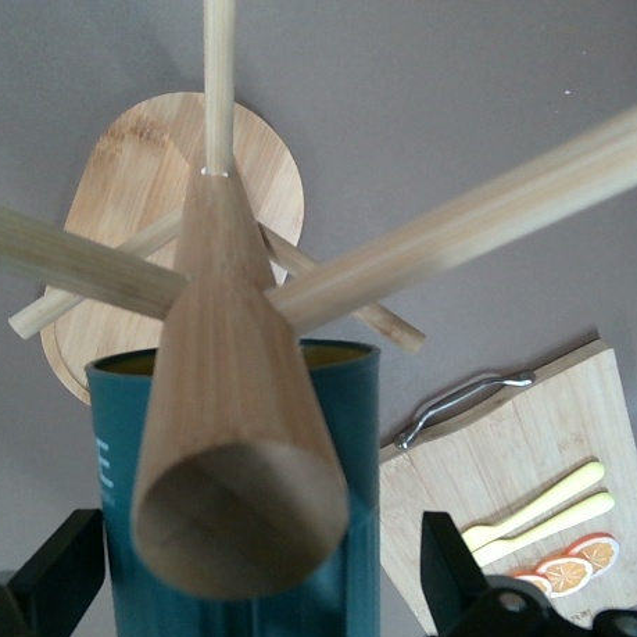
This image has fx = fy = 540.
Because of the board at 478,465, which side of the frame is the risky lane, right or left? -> right
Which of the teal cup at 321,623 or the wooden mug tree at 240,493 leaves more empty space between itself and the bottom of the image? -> the wooden mug tree
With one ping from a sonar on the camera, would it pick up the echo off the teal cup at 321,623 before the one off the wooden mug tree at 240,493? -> no
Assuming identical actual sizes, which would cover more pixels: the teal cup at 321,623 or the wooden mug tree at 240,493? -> the wooden mug tree
